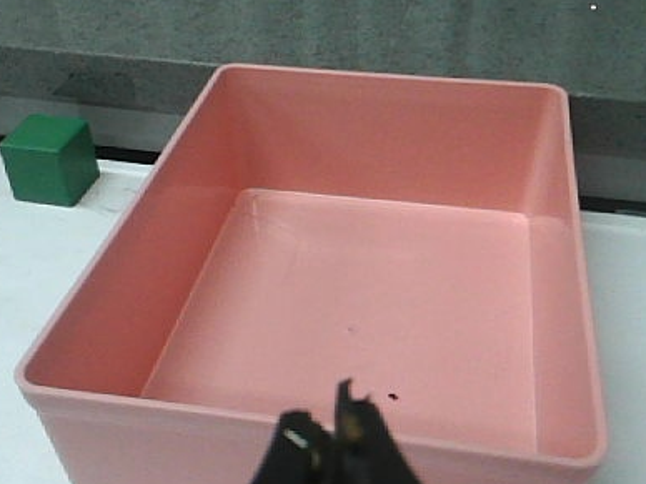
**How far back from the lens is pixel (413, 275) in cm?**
54.3

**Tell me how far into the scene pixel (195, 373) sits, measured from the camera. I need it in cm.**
47.3

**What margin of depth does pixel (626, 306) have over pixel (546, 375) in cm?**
8.7

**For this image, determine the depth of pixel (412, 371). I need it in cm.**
47.3

